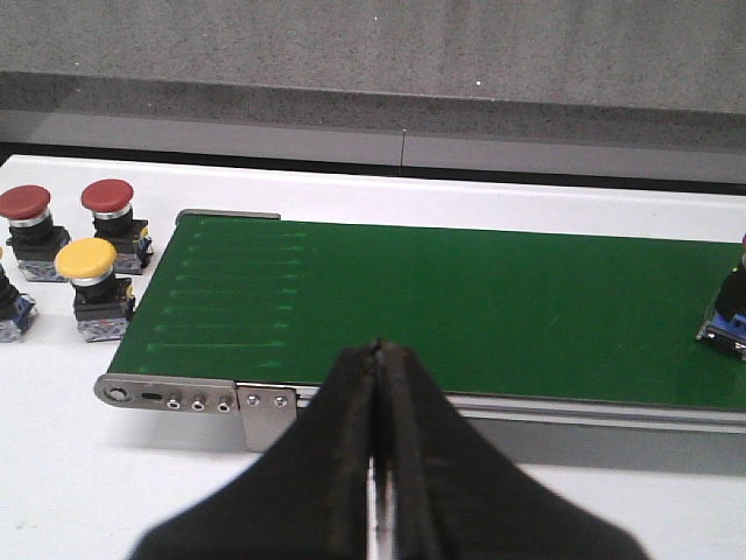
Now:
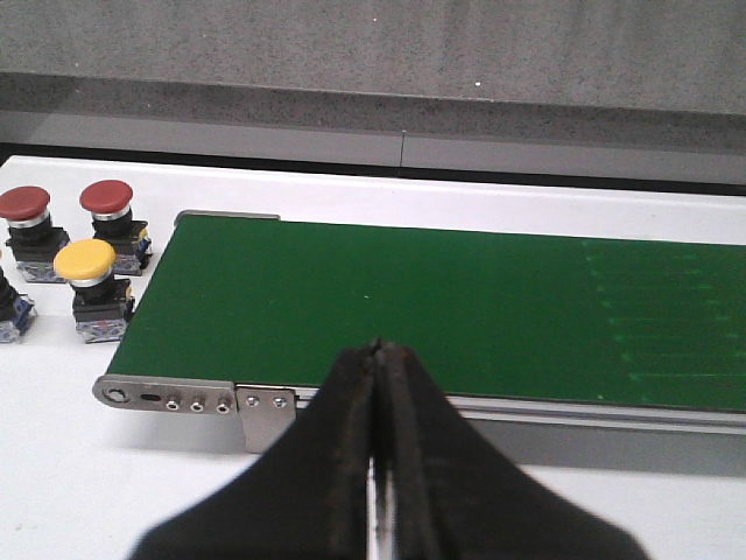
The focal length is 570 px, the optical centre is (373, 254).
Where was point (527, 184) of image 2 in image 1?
[528, 184]
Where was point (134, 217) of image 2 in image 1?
[135, 216]
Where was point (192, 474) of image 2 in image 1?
[193, 473]
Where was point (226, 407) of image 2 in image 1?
[227, 406]
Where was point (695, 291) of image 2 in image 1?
[697, 289]
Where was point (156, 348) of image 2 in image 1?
[157, 347]
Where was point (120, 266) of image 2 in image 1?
[121, 265]
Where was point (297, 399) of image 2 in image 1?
[298, 398]
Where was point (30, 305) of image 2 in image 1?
[31, 304]
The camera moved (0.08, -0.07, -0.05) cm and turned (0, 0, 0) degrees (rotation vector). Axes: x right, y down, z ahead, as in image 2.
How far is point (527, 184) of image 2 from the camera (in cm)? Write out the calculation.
In image 1: (528, 184)
Lens distortion: small
With the camera's turn undone = (528, 184) rotated by (0, 0, 0) degrees = (528, 184)
Parallax in x = 528 - 527 = 1 px, too small to triangulate
Depth ≈ 61.0 cm
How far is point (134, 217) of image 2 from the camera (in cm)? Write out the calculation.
In image 1: (135, 216)
Lens distortion: small
With the camera's turn undone = (135, 216) rotated by (0, 0, 0) degrees = (135, 216)
Parallax in x = 135 - 134 = 1 px, too small to triangulate
Depth ≈ 54.1 cm
